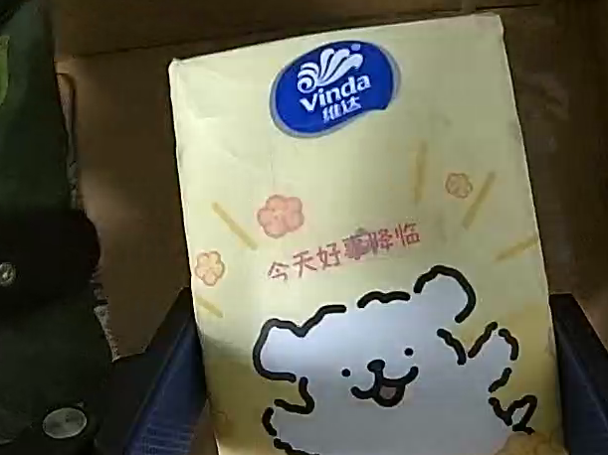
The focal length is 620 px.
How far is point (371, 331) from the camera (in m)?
0.11
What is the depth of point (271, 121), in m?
0.12
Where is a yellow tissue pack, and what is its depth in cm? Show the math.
Location: (371, 305)
Endpoints: (196, 310), (542, 257)
Span in the image = sqrt((542 - 196)^2 + (310 - 257)^2) = 350 px
Actual span: about 6.7 cm
Distance from the camera = focal length * actual span / span in the image = 620 * 6.7 / 350 = 11.9 cm
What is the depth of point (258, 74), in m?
0.12
